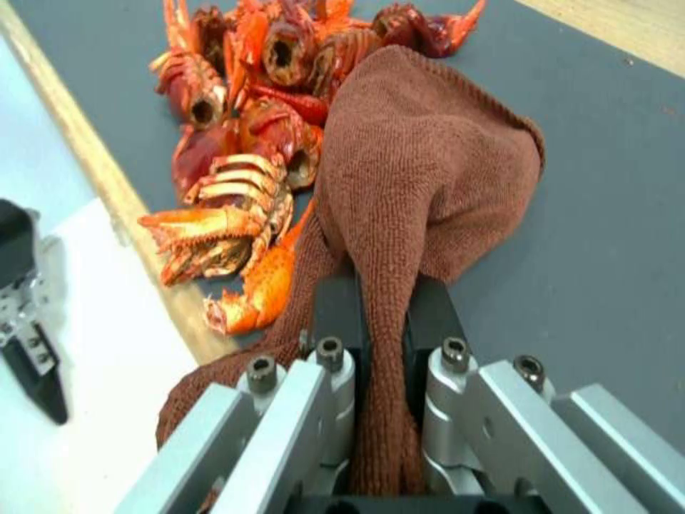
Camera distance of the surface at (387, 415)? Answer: ~92 millimetres
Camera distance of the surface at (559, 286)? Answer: ~161 millimetres
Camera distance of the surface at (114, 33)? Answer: ~238 millimetres
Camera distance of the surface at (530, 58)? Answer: ~294 millimetres
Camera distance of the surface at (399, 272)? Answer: ~107 millimetres
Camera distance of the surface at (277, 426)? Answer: ~66 millimetres
